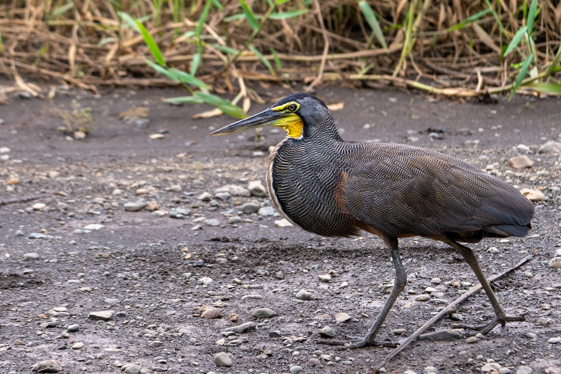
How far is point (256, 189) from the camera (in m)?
10.320
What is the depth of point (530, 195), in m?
8.953
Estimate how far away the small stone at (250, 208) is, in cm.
977.3
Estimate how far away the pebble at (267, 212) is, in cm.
971.9
